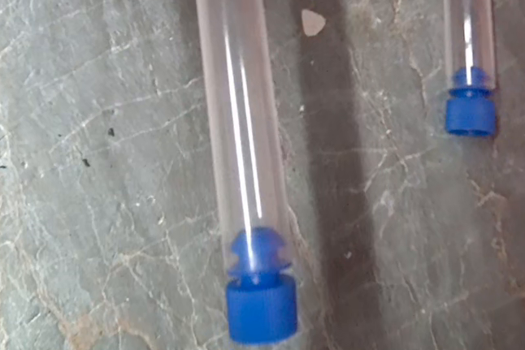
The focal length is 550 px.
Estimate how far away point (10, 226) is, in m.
0.167
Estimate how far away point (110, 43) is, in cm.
17.8
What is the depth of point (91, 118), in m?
0.174
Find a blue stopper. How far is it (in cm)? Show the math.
Position in the image: (262, 292)
Endpoints: (227, 287), (295, 283)
Span in pixels = √((295 - 227)² + (287 - 283)²) = 68 px
Physical span ≈ 1.4 cm
Distance = focal length × physical span / span in pixels = 550 × 1.4 / 68 = 11.3 cm
